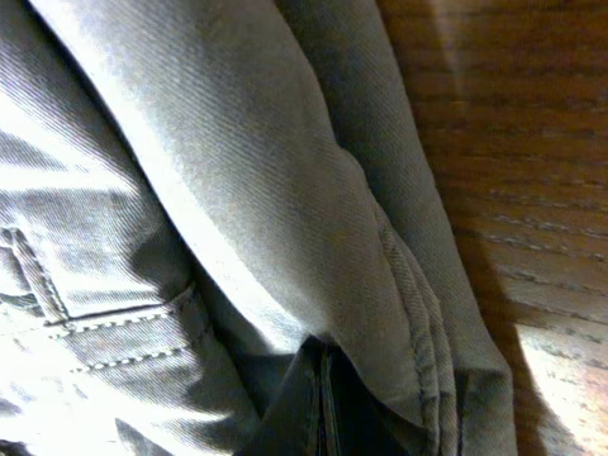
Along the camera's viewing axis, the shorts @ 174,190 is 9 centimetres out.
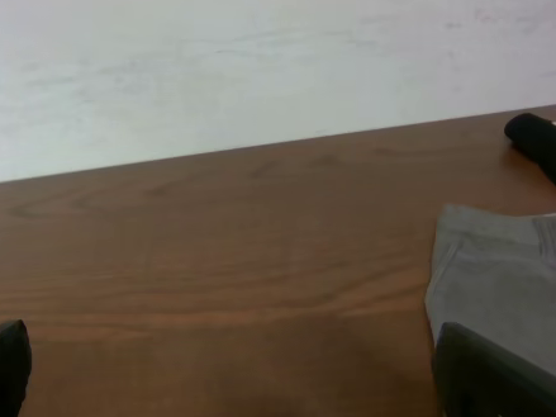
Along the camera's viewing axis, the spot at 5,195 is 56 centimetres out.
